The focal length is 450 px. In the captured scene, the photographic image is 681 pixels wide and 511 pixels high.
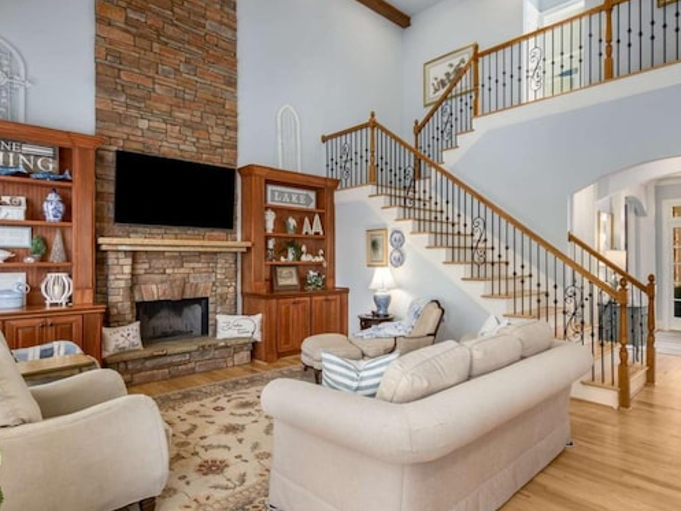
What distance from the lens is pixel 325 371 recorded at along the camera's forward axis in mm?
2302

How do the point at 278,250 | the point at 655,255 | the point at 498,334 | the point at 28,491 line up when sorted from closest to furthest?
the point at 28,491
the point at 498,334
the point at 278,250
the point at 655,255

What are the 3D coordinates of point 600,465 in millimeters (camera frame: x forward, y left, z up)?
(2876, -1700, -1369)

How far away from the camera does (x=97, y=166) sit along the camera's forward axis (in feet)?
16.2

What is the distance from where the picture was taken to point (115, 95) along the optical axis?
510 centimetres

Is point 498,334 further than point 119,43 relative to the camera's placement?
No

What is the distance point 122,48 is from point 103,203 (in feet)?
5.96

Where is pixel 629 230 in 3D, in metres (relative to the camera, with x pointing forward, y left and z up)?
(8.58, -5.63, 0.48)

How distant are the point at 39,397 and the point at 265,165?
4.52m

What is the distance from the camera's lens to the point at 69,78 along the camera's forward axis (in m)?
4.85

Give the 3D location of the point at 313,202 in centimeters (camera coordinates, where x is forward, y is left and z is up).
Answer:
(677, 41, 81)

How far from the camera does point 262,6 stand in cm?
655

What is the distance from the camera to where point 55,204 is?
14.8 feet

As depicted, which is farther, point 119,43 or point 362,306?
point 362,306

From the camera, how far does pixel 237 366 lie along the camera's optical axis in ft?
18.4

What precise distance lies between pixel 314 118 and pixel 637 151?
4494 millimetres

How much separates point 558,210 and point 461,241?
53.5 inches

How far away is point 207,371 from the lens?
17.5ft

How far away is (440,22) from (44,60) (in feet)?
21.0

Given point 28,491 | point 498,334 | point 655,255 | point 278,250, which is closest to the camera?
point 28,491

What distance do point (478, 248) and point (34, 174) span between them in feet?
17.1

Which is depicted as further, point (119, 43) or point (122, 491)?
point (119, 43)

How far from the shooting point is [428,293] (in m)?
5.69
